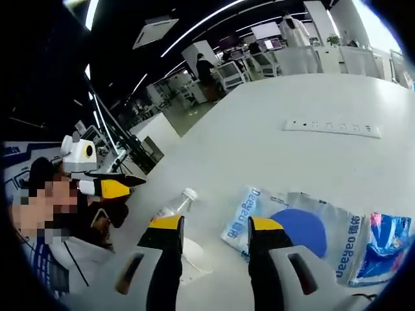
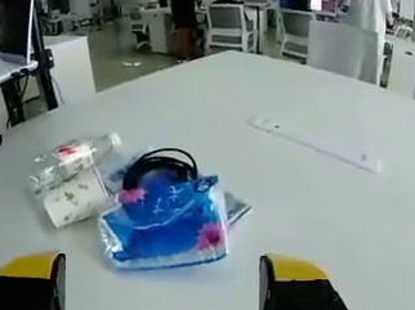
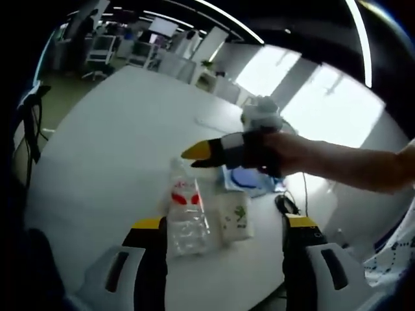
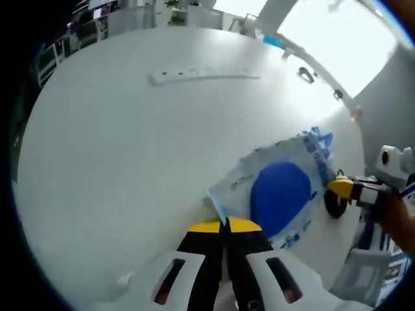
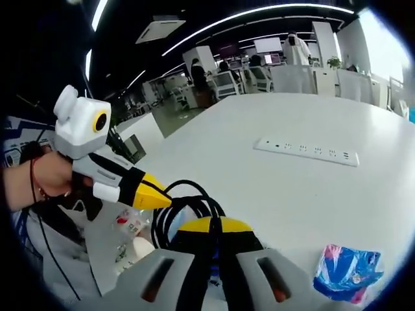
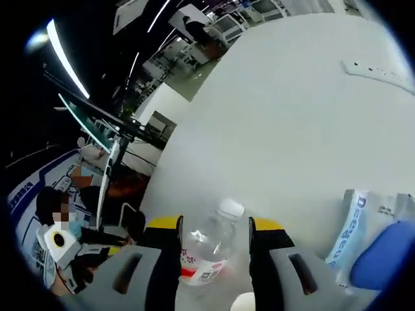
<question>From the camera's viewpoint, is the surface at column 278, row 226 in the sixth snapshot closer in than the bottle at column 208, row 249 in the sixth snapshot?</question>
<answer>yep</answer>
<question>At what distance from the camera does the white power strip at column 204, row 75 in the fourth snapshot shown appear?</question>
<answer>26.2 centimetres</answer>
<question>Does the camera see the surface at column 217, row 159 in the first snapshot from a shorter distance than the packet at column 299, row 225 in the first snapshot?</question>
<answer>nope</answer>
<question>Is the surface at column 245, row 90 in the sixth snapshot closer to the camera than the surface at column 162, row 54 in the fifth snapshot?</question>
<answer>yep</answer>
